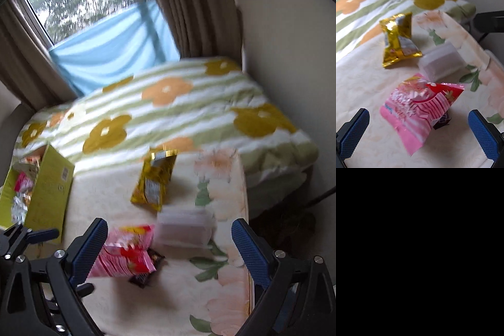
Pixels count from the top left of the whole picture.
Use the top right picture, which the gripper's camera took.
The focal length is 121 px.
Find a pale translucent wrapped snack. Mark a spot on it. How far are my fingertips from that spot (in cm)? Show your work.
Where the fingertips would meet: at (419, 107), depth ~ 13.1 cm
Pale translucent wrapped snack: at (440, 61), depth ~ 22.7 cm
Ahead = object depth - fingertip depth = 22.7 - 13.1 = 9.6 cm
Right of the fingertips ~ 4.1 cm
Down from the fingertips ~ -6.2 cm
Straight-line distance = sqrt(ahead**2 + right**2 + down**2) = sqrt(9.6**2 + 4.1**2 + (-6.2)**2) = 12.1 cm
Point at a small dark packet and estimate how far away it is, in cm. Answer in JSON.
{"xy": [441, 122], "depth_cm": 20.4}
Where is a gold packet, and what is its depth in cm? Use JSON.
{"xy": [398, 38], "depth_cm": 22.4}
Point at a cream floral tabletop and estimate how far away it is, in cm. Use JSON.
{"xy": [344, 81], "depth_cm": 23.1}
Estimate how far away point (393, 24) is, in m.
0.228
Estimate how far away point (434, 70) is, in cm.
22.4
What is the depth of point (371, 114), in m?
0.213
